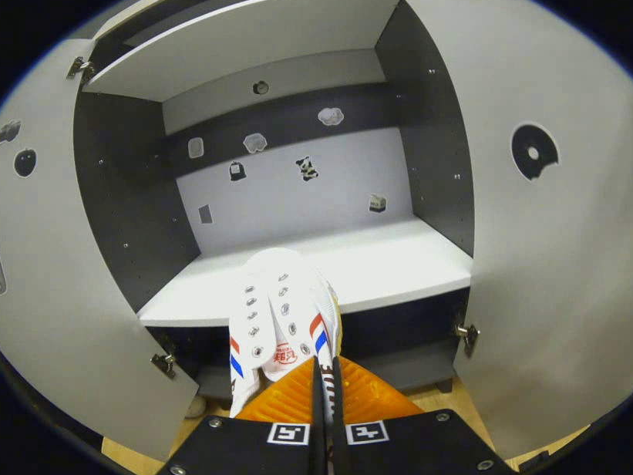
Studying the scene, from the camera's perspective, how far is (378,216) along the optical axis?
519 mm

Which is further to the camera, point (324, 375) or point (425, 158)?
point (425, 158)

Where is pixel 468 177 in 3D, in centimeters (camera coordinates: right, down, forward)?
(17.4, -7.9, 23.6)

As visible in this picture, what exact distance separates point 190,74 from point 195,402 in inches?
30.50

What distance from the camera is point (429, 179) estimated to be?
36.2 cm

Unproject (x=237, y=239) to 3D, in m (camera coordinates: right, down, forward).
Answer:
(-0.181, 0.005, 0.544)

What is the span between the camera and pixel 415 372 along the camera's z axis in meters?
0.316

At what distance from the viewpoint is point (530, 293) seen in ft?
0.449

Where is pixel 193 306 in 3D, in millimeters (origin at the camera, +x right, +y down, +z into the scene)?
(-177, 111, 308)

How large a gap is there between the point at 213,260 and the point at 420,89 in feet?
1.697

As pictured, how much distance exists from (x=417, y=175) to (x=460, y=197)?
0.167 metres

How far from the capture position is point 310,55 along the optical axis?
0.387 m

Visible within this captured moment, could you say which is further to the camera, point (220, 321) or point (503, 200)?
point (220, 321)

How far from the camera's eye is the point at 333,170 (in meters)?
0.484

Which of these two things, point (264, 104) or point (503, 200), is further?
point (264, 104)

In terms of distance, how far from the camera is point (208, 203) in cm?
51.2

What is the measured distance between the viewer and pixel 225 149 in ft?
1.536

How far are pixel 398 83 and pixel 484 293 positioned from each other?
0.405 meters

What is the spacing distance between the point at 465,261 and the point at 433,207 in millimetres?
137

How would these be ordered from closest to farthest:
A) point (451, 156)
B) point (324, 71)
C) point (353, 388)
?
1. point (353, 388)
2. point (451, 156)
3. point (324, 71)

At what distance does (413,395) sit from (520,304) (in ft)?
1.242

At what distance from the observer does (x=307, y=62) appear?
394 mm

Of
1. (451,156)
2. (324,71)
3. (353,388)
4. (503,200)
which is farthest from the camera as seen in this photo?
(324,71)
